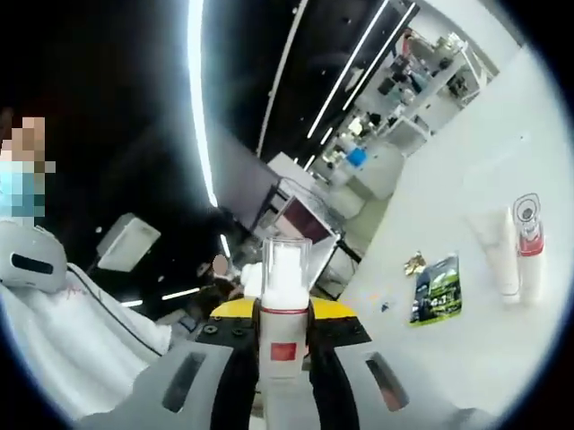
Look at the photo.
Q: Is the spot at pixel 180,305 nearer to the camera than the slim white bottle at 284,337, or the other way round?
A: The slim white bottle at 284,337.
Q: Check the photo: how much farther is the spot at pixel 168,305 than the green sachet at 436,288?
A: 4.15 m.
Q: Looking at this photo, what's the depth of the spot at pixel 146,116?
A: 1.46 m.
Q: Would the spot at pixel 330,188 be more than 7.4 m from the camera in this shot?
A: No.
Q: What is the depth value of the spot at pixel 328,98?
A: 4.52 m.
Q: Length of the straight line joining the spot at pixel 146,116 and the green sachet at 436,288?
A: 2.51 m.
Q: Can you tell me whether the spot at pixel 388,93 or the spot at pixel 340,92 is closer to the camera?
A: The spot at pixel 388,93.
